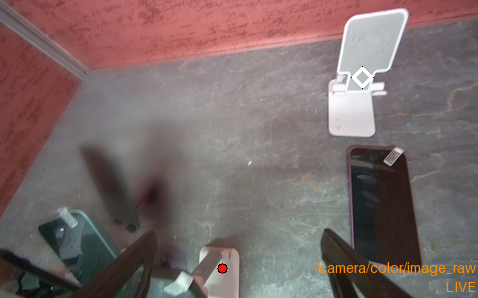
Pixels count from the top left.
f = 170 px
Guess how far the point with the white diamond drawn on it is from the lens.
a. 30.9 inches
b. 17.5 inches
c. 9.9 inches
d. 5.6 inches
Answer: c
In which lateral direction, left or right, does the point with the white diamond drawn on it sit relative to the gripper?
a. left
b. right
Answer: b
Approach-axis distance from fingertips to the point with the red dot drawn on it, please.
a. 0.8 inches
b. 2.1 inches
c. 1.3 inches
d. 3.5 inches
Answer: d
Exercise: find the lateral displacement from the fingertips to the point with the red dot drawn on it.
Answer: Left by 0.7 inches
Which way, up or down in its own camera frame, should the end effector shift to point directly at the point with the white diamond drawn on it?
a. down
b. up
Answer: b
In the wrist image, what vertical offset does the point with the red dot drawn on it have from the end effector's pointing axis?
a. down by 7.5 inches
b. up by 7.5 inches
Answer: a
